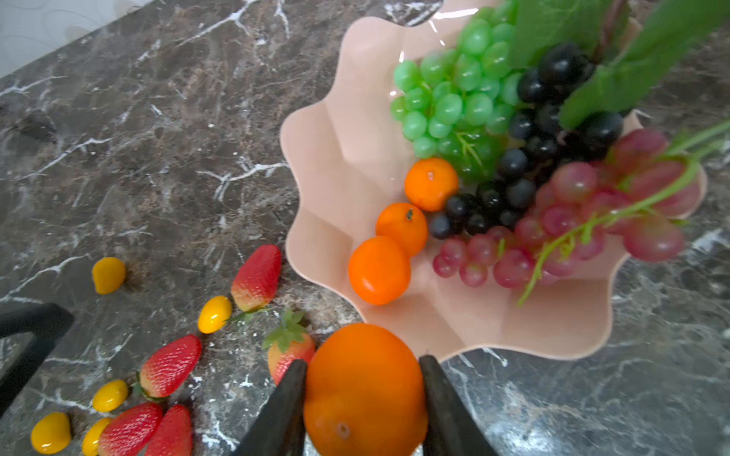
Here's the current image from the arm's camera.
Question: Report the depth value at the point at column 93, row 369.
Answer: It's about 297 mm away.

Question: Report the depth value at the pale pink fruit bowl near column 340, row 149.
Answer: It's about 227 mm away.

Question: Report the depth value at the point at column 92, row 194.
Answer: It's about 353 mm away.

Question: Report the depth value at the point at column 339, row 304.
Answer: It's about 237 mm away.

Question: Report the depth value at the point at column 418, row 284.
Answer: It's about 199 mm away.

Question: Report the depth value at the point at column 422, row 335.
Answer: It's about 165 mm away.

